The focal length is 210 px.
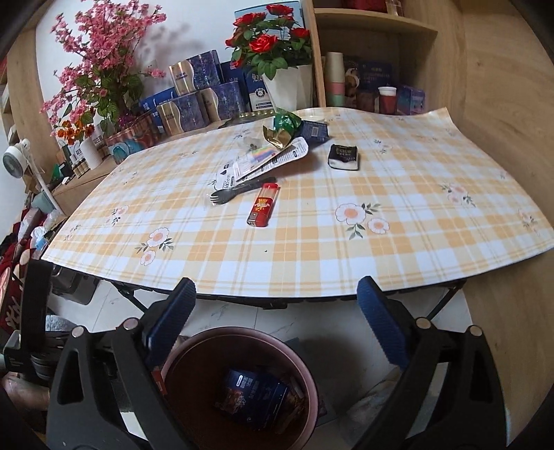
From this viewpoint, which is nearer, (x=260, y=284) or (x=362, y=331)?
(x=260, y=284)

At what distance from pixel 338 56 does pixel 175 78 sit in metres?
0.662

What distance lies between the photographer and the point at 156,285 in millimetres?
214

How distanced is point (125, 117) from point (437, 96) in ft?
4.649

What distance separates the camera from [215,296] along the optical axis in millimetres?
199

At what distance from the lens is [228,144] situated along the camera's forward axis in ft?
1.639

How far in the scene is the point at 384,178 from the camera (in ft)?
0.985

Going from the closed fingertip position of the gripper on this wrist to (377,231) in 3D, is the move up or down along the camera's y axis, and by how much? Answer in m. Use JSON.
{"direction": "up", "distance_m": 0.026}

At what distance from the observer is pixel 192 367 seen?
31.3cm

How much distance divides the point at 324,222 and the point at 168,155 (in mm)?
513

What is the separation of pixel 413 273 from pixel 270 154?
27.5cm

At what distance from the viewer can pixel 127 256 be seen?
257 millimetres

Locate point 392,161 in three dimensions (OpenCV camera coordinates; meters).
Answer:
(0.209, -0.109, 0.335)

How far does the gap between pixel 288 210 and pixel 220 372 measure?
0.384 m

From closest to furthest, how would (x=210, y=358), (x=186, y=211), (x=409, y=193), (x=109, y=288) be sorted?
(x=409, y=193)
(x=186, y=211)
(x=210, y=358)
(x=109, y=288)

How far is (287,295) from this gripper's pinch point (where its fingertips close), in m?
0.068

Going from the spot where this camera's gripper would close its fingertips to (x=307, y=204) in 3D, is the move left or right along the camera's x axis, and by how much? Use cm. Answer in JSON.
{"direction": "right", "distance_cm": 3.9}

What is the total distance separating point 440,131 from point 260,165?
0.554 meters

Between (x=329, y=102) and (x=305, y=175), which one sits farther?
(x=329, y=102)

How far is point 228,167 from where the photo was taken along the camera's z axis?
1.248ft

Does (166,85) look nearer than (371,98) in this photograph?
No

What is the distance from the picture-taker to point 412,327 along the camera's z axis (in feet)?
0.206

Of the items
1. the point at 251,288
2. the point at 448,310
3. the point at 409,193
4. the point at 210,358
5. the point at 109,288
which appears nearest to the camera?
the point at 251,288

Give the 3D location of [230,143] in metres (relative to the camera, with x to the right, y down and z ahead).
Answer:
(-0.119, -0.198, 0.502)

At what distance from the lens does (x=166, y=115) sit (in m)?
0.783

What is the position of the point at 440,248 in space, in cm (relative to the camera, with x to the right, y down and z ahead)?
(18.7, 3.0, 19.1)

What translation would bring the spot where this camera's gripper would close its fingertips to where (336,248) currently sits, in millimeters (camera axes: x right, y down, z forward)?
(62, -8, 90)
